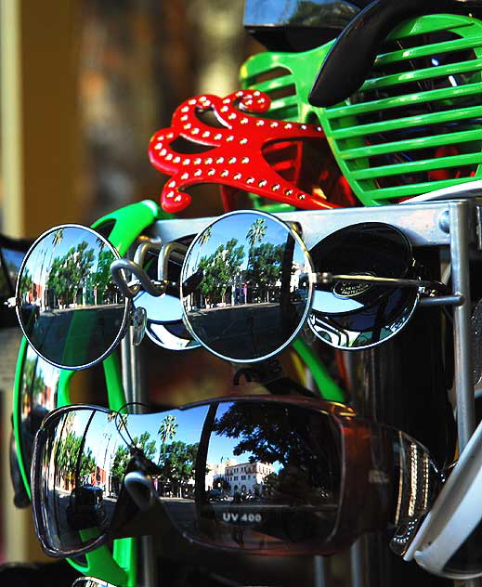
Taking depth into account, what's the distance between the rectangular sunglasses at (x=227, y=475) and pixel (x=381, y=467), in cm?
5.8 centimeters.

Guess how far the rectangular sunglasses at (x=227, y=475) is from the lens. Measure in cm.
51.3 centimeters.

Guess how far pixel (x=343, y=218) is from the lens. Measure in cm.
54.3 centimeters.

Is pixel (x=381, y=467) nearer than 24 centimeters to the camera or not? (Y/N)
N.

Please report the distance between the lens and pixel (x=253, y=378). Measure in cm.
56.6 centimeters.

